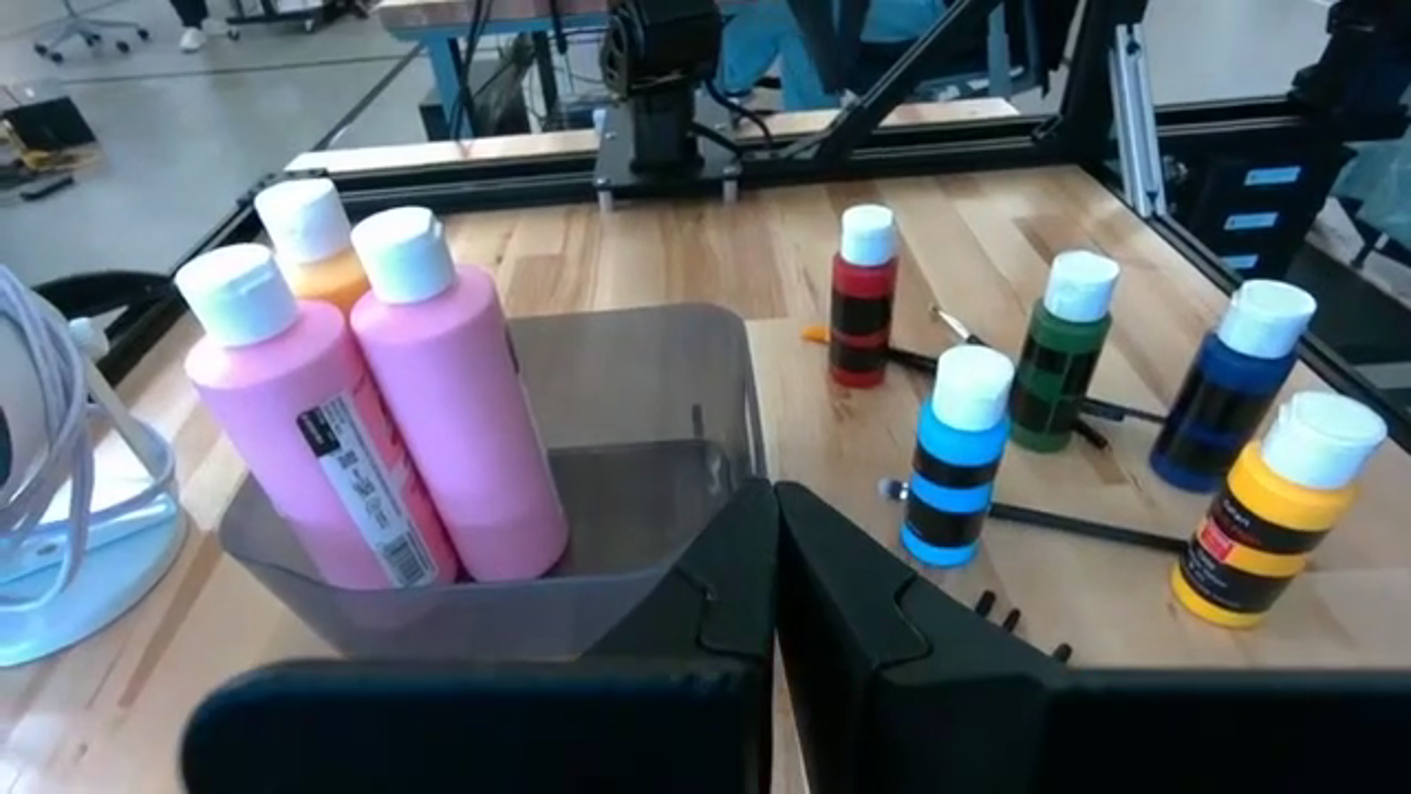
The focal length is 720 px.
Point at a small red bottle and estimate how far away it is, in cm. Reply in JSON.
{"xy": [865, 263], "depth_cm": 36.0}
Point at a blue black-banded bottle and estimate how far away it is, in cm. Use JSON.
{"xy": [962, 422], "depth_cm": 26.3}
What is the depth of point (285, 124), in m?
3.43
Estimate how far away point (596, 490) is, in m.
0.36
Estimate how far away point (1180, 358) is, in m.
0.41
